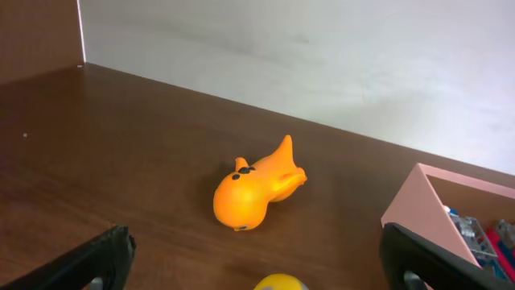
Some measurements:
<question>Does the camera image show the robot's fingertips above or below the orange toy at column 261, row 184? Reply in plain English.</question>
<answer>The robot's fingertips appear below the orange toy at column 261, row 184 in the camera image.</answer>
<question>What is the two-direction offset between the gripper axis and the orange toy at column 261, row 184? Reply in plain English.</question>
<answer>It's 0.4 centimeters to the right and 9.8 centimeters down.</answer>
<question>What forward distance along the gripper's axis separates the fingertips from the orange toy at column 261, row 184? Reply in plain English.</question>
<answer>About 17.8 centimeters along the axis.</answer>
